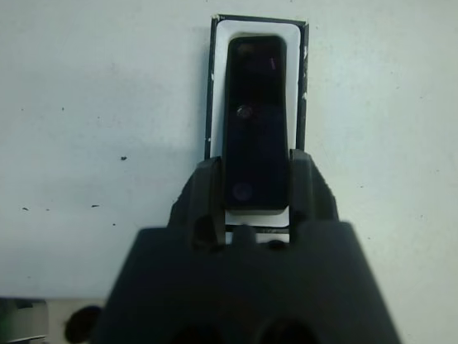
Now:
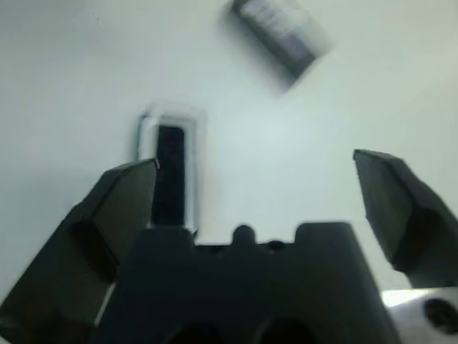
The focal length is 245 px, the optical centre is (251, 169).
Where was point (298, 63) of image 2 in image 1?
out of view
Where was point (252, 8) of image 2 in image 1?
out of view
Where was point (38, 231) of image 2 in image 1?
[81, 209]
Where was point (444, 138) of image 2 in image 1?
out of view
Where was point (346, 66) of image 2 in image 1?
out of view
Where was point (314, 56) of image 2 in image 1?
out of view
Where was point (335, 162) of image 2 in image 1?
out of view
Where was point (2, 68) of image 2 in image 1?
out of view
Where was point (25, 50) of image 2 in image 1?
out of view
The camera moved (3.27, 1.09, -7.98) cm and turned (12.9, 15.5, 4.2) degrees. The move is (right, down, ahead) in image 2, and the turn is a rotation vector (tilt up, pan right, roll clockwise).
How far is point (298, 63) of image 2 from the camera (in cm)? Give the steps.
Same point in image 1: out of view, so can't triangulate
Estimated depth ≈ 26.1 cm
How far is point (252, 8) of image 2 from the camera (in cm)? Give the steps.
Same point in image 1: out of view, so can't triangulate
Estimated depth ≈ 25.5 cm
